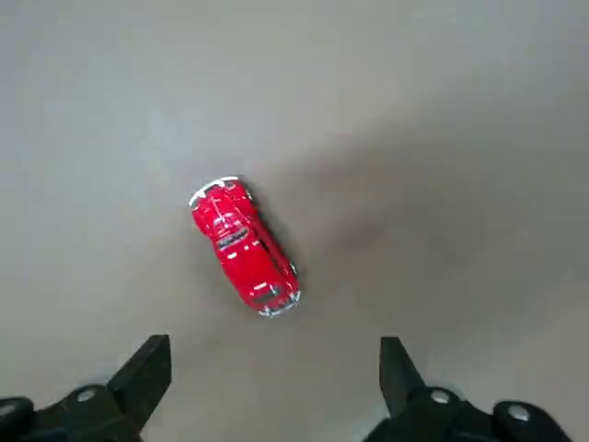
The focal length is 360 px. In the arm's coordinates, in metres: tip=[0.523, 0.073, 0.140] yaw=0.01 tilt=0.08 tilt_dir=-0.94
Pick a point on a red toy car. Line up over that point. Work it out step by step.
Red toy car: pixel (254, 262)
Where the gripper would land: (280, 262)
Offset right in the picture ≈ -0.019 m
Offset up in the picture ≈ 0.003 m
Picture right, in the arm's axes = (cos(yaw), sin(yaw)) = (cos(0.01), sin(0.01)) = (1.000, 0.010)
Picture up, in the arm's axes = (-sin(yaw), cos(yaw)) = (-0.010, 1.000)
Move = offset right × picture right + offset up × picture up = -0.019 × (1.000, 0.010) + 0.003 × (-0.010, 1.000) = (-0.019, 0.003) m
New position = tip + move = (0.523, 0.073) + (-0.019, 0.003) = (0.504, 0.076) m
Length of the move = √((-0.019)² + 0.003²) = 0.019 m
Lined up before the move (within 0.02 m)? 0.019 < 0.02, so yes
